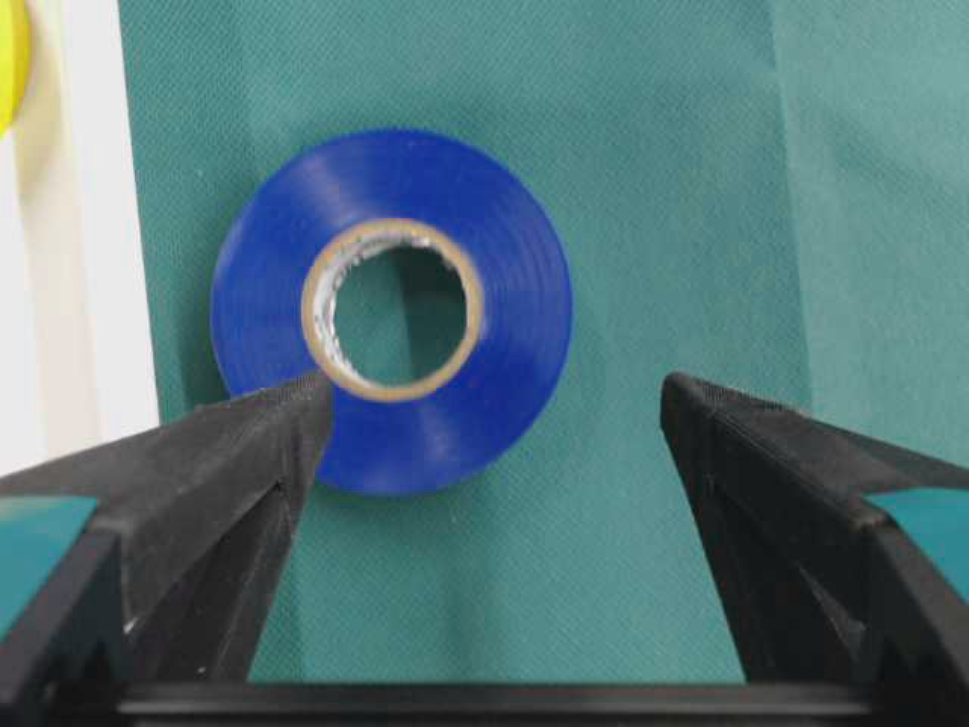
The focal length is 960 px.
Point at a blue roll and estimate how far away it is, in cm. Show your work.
Pixel: (371, 193)
Endpoints: (267, 183), (523, 431)
Size in pixels = √((523 − 267)² + (431 − 183)²) = 356 px
Actual size ≈ 7.1 cm
Distance = focal length × actual size ÷ size in pixels = 960 × 7.1 ÷ 356 = 19.1 cm
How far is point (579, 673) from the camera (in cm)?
20.5
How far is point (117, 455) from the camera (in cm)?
11.6
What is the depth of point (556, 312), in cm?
19.0
